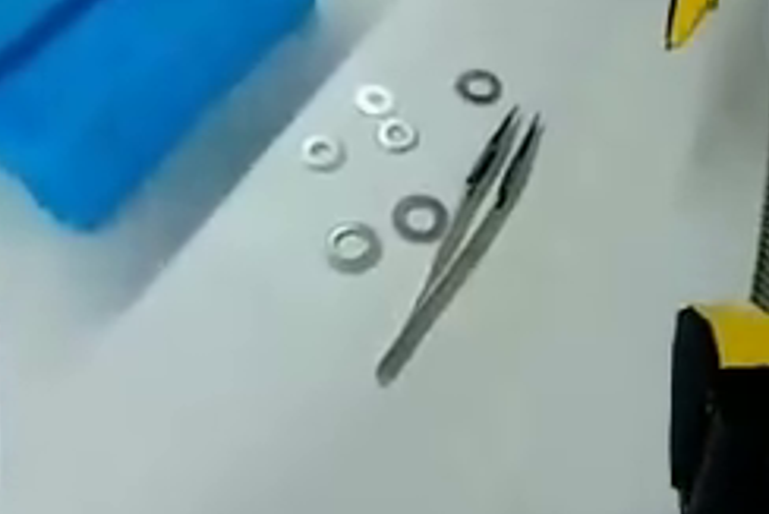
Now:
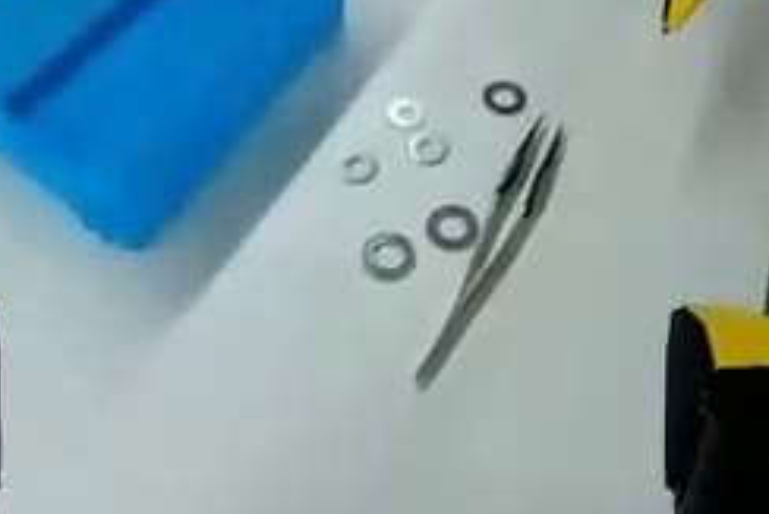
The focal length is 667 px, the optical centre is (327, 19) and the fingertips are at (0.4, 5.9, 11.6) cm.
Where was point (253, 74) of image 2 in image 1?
[217, 53]
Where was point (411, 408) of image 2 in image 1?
[375, 402]
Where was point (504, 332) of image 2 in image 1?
[473, 326]
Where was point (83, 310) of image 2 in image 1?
[36, 290]
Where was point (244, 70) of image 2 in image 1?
[205, 49]
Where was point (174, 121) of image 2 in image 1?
[130, 97]
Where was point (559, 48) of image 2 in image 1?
[541, 43]
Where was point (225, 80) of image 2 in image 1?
[184, 57]
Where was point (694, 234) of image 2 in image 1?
[682, 234]
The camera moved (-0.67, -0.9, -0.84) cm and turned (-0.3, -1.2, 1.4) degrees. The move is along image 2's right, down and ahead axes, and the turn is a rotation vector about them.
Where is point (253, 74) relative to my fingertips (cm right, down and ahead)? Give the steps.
Same point in image 1: (217, 53)
Lens distortion: small
Without the rotation = (217, 53) rotated by (0.3, 1.2, -1.4) degrees = (232, 52)
Shift in y = 52 - 74 = -22 px
Pixels from centre = 52 - 19 = 33 px
Depth = (focal length * move down - pixels from centre * move ahead) / shift = (667 * (-0.9) - 33 * (-0.84)) / (-22) = (-600.3 - (-27.72)) / (-22) = -572.58 / (-22) = 26.0 cm
Right of the camera = (x - centre x) * depth / focal length = (253 - 327) * 26.0 / 667 = -2.9 cm
Down from the camera = (y - centre y) * depth / focal length = (74 - 19) * 26.0 / 667 = 2.1 cm
From the fingertips = (right, down, depth) - fingertips = (-2.9, 2.1, 26.0) - (0.4, 5.9, 11.6) = (-3.3, -3.8, 14.4) cm
Between the fingers? no
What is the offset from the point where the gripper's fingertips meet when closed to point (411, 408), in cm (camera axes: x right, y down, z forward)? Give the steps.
Same point in image 1: (375, 402)
Lens distortion: too large to triangulate
Estimated depth: about 18.3 cm
Right of the camera: about 2.6 cm
Down from the camera: about 12.2 cm
From the fingertips = (right, down, depth) - fingertips = (2.6, 12.2, 18.3) - (0.4, 5.9, 11.6) = (2.2, 6.3, 6.7) cm
Between the fingers? no
